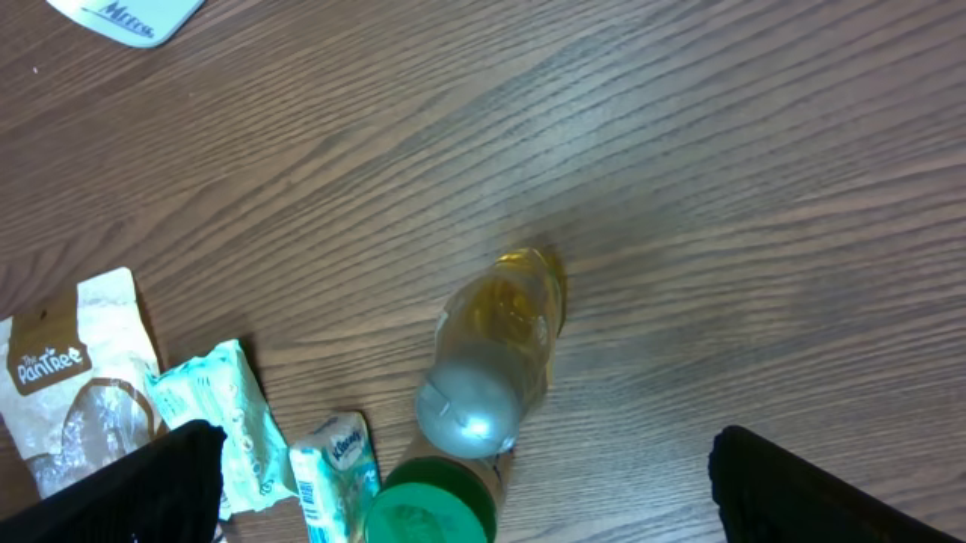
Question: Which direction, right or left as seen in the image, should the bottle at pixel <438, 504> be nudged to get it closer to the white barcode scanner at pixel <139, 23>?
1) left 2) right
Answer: 1) left

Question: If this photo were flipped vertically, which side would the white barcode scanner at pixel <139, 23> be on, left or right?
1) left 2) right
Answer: 1) left

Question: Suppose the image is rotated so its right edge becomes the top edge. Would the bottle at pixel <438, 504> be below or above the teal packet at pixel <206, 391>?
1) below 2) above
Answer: 2) above

